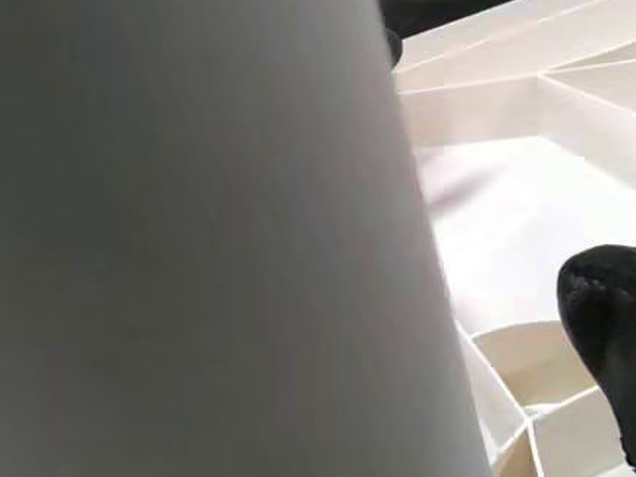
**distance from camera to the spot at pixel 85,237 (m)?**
0.050 metres

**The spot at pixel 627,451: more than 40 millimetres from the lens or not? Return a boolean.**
true

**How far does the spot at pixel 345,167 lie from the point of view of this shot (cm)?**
6.1 centimetres

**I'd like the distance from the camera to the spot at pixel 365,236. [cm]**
6.3 centimetres

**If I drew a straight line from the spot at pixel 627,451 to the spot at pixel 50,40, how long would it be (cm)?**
8.6 centimetres

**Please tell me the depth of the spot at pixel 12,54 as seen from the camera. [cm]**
4.6 centimetres

